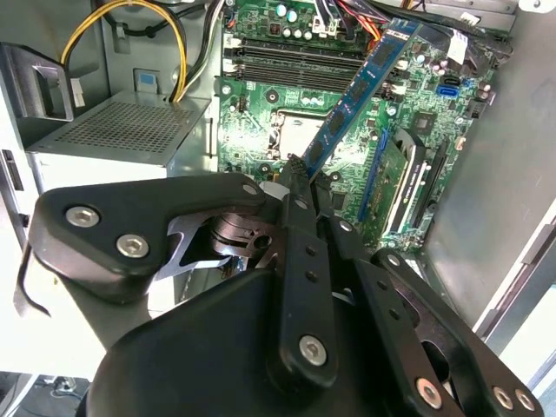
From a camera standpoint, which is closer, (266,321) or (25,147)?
(266,321)

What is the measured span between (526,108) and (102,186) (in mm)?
307

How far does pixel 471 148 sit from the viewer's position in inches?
13.00

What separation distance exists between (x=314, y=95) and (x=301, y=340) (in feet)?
0.938

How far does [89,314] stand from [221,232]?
0.172 ft

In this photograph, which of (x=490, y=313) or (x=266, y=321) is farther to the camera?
(x=490, y=313)

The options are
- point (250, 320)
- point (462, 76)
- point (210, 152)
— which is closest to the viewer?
point (250, 320)

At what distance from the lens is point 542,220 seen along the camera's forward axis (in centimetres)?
21.5

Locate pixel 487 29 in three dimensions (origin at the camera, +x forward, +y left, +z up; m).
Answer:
(0.290, -0.180, 0.151)

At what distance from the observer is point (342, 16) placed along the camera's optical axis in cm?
23.9

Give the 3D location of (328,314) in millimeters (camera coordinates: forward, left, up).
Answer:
(74, -11, -23)

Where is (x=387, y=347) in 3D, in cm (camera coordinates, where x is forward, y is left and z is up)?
(7.3, -2.4, -3.0)

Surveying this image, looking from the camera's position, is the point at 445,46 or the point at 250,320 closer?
the point at 250,320

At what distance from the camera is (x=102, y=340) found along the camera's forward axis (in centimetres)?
6.3

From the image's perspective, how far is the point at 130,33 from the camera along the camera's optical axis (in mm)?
302

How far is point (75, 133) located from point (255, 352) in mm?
226

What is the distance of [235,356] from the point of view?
0.064m

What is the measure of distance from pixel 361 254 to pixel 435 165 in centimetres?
28.0

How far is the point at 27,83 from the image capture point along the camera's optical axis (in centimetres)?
18.1

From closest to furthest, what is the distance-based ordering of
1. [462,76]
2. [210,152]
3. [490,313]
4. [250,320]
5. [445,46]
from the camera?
[250,320]
[445,46]
[490,313]
[462,76]
[210,152]

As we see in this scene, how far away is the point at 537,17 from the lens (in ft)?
0.864

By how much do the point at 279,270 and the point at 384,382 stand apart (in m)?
0.033

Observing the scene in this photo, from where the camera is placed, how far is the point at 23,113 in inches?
7.45
